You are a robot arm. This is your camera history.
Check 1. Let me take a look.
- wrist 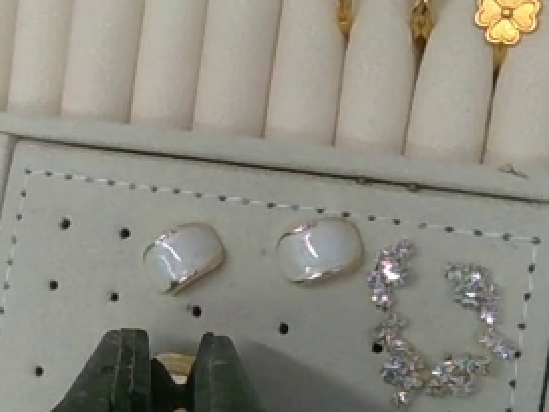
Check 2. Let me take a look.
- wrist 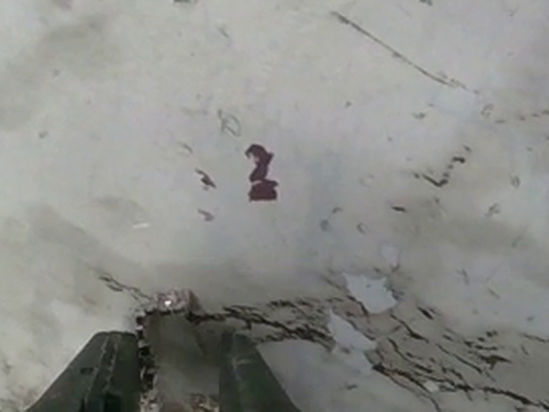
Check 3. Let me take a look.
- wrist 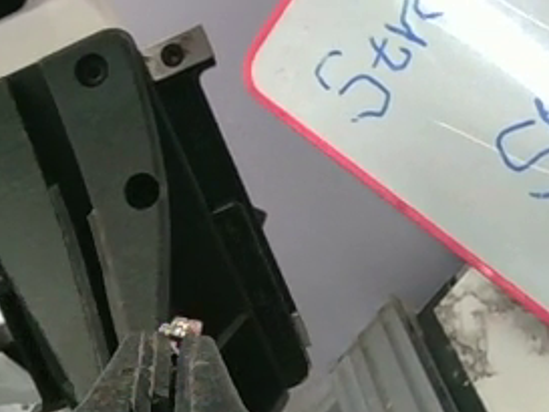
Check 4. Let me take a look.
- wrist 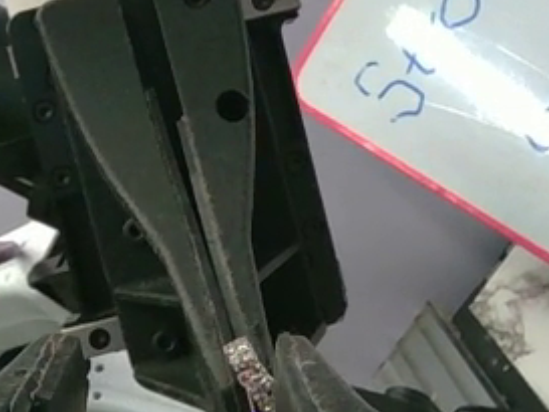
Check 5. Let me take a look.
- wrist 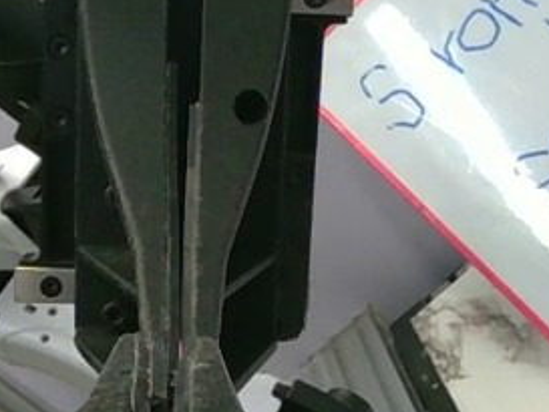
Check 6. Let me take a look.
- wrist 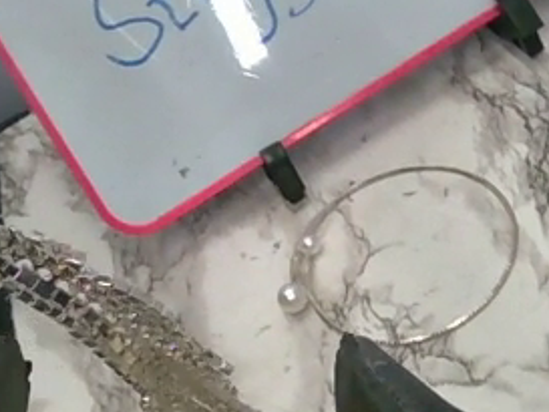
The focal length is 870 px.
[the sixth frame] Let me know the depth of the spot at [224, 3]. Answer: roughly 48.2 centimeters
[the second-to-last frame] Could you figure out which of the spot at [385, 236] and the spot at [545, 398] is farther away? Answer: the spot at [385, 236]
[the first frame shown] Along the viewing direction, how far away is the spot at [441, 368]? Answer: roughly 13.9 centimeters
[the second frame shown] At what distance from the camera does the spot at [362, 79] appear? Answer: roughly 12.5 centimeters
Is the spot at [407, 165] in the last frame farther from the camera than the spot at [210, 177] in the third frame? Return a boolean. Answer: true
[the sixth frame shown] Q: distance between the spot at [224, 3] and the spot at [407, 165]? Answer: roughly 13.3 centimeters
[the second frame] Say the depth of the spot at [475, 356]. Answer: roughly 14.3 centimeters
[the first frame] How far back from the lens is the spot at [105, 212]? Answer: roughly 16.0 centimeters
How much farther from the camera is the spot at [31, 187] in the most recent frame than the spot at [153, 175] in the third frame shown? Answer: 41.6 centimeters
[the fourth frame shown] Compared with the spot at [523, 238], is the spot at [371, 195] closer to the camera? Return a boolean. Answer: false
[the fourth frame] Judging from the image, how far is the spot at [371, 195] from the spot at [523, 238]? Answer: roughly 24.2 centimeters
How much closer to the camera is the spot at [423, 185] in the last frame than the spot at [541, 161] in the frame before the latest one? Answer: 12.1 centimeters
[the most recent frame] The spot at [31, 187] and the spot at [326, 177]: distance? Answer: roughly 23.3 centimeters
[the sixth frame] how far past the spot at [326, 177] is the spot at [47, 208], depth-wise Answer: roughly 9.5 centimeters
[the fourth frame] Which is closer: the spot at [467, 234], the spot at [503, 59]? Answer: the spot at [503, 59]
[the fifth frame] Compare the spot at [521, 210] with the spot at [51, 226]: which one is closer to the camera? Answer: the spot at [51, 226]
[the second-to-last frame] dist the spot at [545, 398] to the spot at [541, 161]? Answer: roughly 16.2 centimeters
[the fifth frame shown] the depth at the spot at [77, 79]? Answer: roughly 21.6 centimeters
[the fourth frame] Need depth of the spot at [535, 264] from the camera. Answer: roughly 71.8 centimeters
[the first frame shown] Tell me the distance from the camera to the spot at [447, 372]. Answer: roughly 13.9 centimeters
